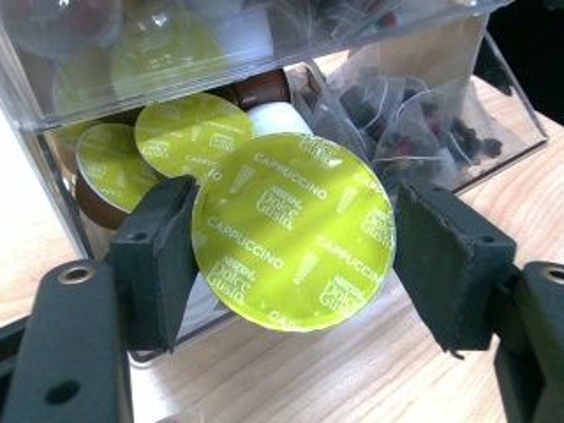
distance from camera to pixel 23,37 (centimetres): 11
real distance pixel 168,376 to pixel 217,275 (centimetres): 14
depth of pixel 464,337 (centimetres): 8
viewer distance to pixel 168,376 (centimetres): 20
